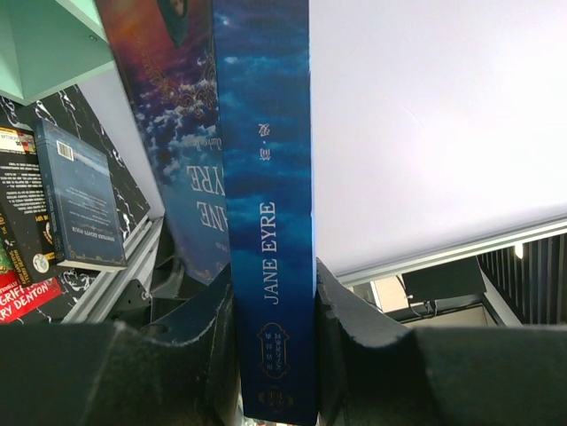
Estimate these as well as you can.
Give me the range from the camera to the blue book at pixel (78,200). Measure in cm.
49.7 centimetres
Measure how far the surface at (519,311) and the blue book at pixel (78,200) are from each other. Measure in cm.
366.1 centimetres
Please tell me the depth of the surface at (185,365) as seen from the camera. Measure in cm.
5.4 centimetres
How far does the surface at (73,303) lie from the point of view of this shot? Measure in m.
0.481 metres
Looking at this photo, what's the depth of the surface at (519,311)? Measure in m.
3.091 metres
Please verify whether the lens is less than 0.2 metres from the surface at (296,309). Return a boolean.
true
